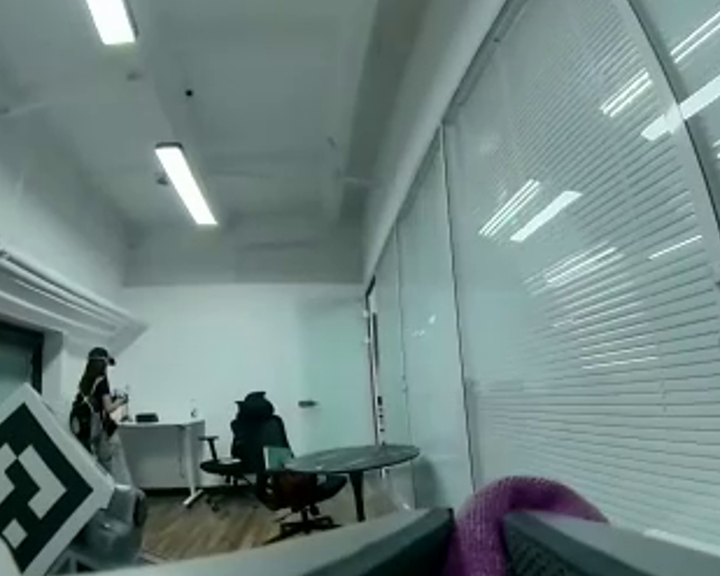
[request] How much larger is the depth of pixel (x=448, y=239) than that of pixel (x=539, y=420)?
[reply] 0.79 m.
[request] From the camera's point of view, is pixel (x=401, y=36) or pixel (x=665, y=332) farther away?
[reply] Pixel (x=401, y=36).
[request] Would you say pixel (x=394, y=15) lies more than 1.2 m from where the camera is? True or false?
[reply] True.
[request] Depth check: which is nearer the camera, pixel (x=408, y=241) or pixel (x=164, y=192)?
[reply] Pixel (x=408, y=241).
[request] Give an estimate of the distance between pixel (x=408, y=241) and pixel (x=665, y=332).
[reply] 2.05 m.
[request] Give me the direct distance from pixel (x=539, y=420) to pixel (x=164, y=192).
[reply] 4.71 m.
